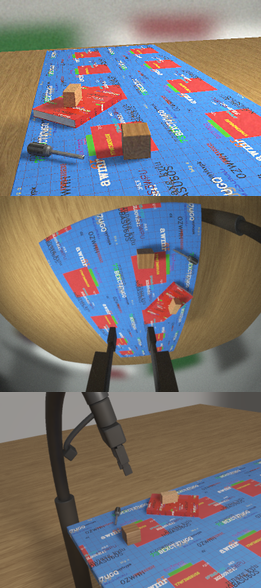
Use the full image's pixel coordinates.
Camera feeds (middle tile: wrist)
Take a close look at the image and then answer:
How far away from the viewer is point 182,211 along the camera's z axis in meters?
0.256

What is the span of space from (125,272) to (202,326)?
7.651ft

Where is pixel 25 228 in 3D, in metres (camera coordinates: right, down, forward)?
(-1.123, -0.698, 0.671)

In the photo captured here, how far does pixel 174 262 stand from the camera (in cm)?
38.1

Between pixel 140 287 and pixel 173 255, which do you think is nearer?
pixel 173 255

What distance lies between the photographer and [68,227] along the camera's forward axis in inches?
11.06

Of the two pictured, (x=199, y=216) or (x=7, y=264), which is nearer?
(x=199, y=216)

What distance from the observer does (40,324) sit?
1.895 m

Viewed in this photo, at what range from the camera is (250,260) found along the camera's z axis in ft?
3.013

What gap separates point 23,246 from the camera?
2.610 feet

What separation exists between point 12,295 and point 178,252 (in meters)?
2.669

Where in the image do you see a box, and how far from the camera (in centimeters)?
(174, 306), 45.0 centimeters

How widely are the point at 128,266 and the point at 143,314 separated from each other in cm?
28.8

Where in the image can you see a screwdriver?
(188, 257)

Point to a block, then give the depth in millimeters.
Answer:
[145,258], 320 millimeters

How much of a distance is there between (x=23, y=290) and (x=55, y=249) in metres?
1.754

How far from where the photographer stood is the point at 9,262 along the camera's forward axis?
876 mm

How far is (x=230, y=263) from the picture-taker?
39.30 inches

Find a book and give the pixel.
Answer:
(166, 300)

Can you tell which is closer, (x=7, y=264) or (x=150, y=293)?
(x=150, y=293)

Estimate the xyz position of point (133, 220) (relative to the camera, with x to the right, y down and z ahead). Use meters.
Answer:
(0.010, -0.219, 0.285)
